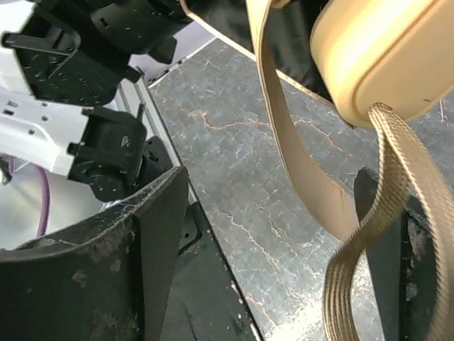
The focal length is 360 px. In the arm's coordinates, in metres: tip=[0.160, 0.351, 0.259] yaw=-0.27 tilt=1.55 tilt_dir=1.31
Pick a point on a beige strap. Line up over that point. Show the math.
Beige strap: pixel (406, 160)
Spot straight below the gripper: (361, 304)
Offset right in the image ≈ 0.050 m
Offset up in the image ≈ -0.040 m, after correcting for the viewing angle (in raw pixels, the point is above the landing spot)
Image right, in the arm's axes = (cos(yaw), sin(yaw)) = (cos(-0.27), sin(-0.27)) = (0.964, -0.267)
Image up, in the arm's axes = (-sin(yaw), cos(yaw)) = (0.267, 0.964)
Move = offset right * image right + offset up * image up = 0.050 * (0.964, -0.267) + (-0.040) * (0.267, 0.964) = (0.038, -0.052) m
Target = tip + move = (0.160, 0.351) + (0.038, -0.052) = (0.198, 0.299) m
Distance to move = sqrt(0.038^2 + (-0.052)^2) = 0.064 m
Already lined up (within 0.02 m)? 0.064 >= 0.02, so no
